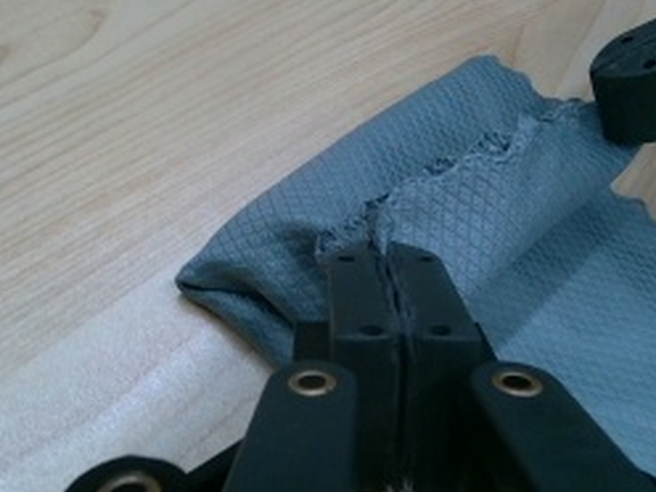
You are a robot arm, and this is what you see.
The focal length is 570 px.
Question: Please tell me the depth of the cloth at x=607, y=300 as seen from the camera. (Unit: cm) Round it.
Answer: 15cm

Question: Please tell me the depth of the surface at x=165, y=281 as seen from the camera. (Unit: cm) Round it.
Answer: 14cm

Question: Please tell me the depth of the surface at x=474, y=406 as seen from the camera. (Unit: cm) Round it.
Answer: 7cm

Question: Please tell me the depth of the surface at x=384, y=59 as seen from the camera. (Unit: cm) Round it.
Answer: 20cm

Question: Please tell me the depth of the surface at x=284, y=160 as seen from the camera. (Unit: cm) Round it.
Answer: 17cm

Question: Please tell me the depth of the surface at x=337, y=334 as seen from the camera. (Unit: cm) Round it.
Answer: 8cm

